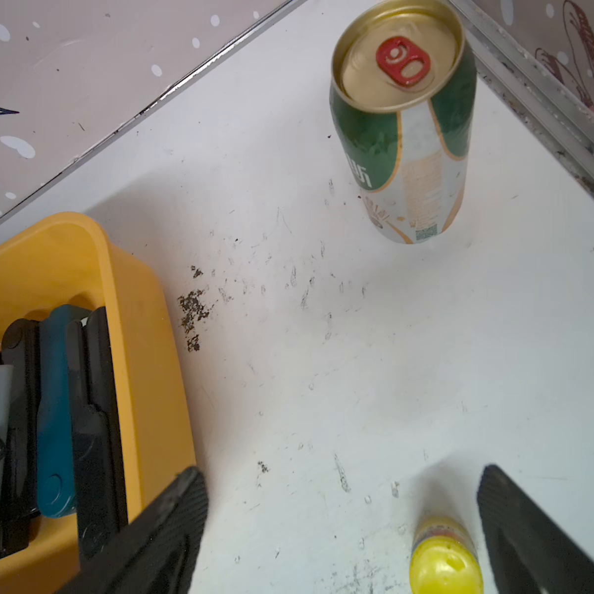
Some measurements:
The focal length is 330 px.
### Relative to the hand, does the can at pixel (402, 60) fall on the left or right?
Easy: right.

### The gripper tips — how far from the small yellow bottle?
Something like 102 mm.

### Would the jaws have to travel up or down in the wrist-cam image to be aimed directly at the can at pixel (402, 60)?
It's up.

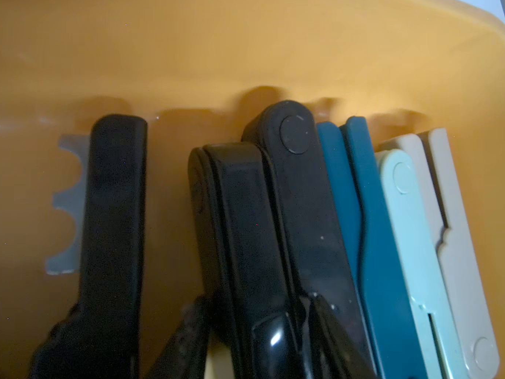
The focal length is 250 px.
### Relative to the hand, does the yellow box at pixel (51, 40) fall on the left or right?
Easy: left.

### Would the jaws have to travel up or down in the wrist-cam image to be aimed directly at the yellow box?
It's up.

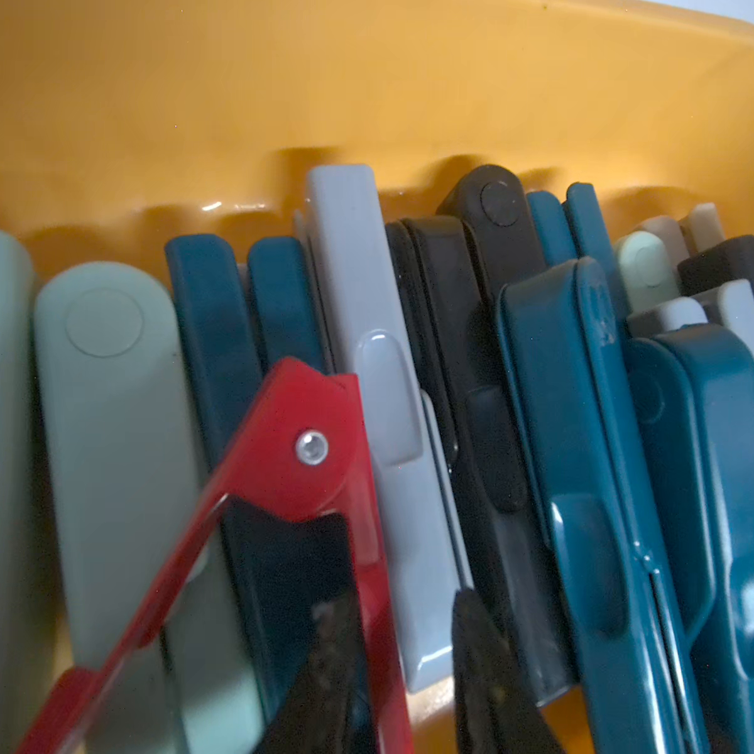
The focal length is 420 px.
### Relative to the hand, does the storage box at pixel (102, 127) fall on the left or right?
Easy: left.

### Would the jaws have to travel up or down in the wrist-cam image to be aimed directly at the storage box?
It's up.

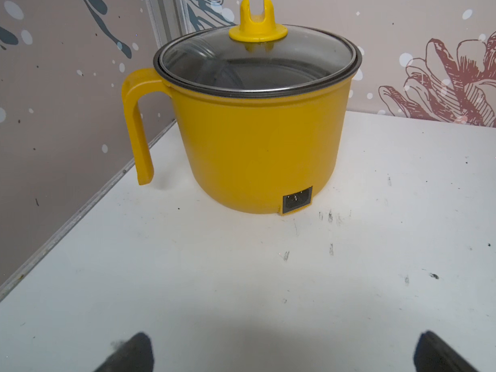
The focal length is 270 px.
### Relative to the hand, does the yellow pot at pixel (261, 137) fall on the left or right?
Easy: left.

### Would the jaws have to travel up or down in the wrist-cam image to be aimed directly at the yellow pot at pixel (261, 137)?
It's up.

